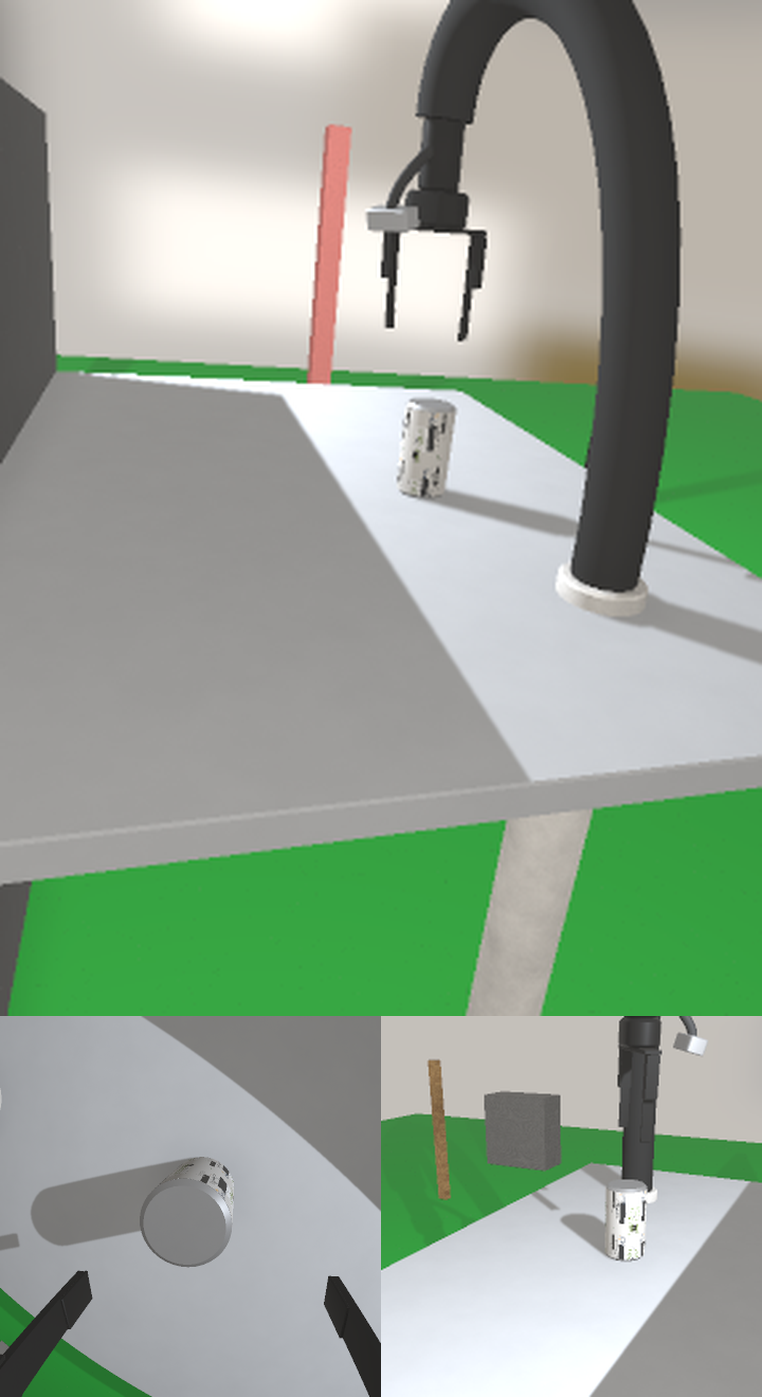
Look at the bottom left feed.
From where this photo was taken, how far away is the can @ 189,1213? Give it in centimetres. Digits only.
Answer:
21.5
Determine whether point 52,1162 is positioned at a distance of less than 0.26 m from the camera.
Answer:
nope
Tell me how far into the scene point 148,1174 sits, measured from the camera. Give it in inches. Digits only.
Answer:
13.3
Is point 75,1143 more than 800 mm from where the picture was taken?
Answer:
nope
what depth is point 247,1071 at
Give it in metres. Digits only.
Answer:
0.294
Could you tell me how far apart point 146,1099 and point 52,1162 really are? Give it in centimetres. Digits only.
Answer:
13.7
